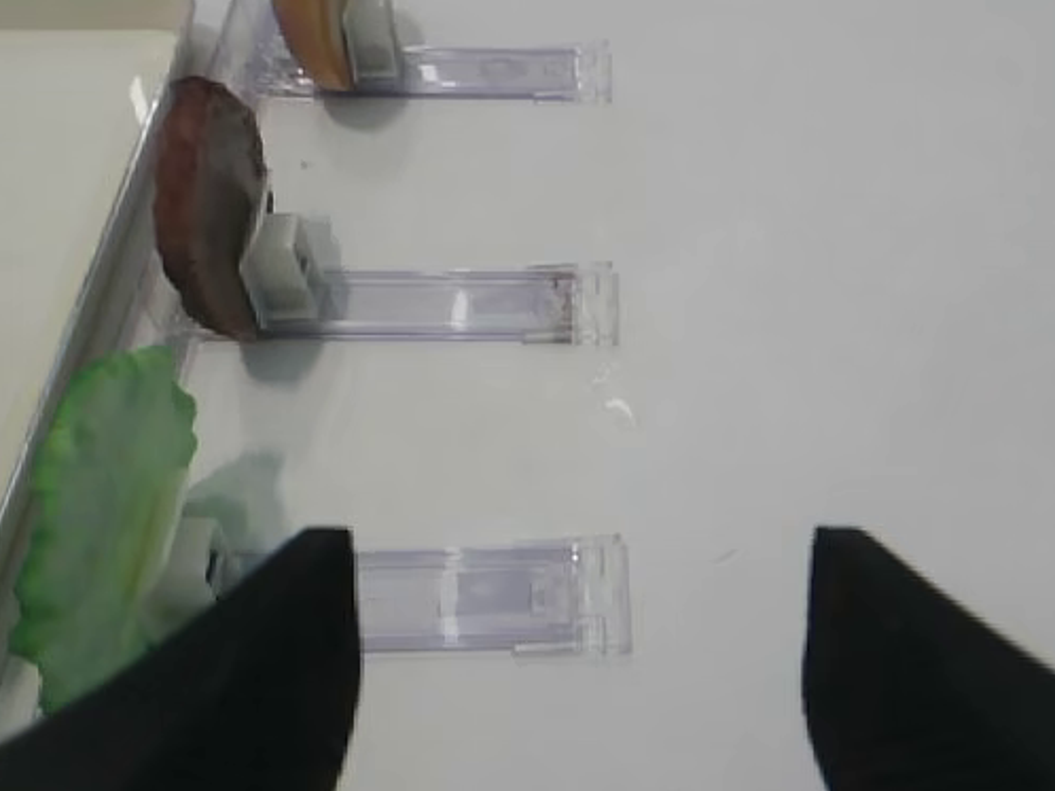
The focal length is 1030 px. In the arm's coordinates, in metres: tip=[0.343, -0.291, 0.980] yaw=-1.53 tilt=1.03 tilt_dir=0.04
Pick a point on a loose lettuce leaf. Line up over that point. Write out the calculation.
Loose lettuce leaf: pixel (102, 499)
Going straight down, the gripper lands: below the picture
Offset right in the picture ≈ -0.124 m
Offset up in the picture ≈ 0.085 m
Picture right, in the arm's axes = (cos(yaw), sin(yaw)) = (cos(-1.53), sin(-1.53)) = (0.041, -0.999)
Picture up, in the arm's axes = (-sin(yaw), cos(yaw)) = (0.999, 0.041)
Move = offset right × picture right + offset up × picture up = -0.124 × (0.041, -0.999) + 0.085 × (0.999, 0.041) = (0.080, 0.127) m
New position = tip + move = (0.343, -0.291) + (0.080, 0.127) = (0.423, -0.164) m
Distance to move = √(0.080² + 0.127²) = 0.150 m
Lined up already (within 0.02 m)? 0.150 ≥ 0.02, so no
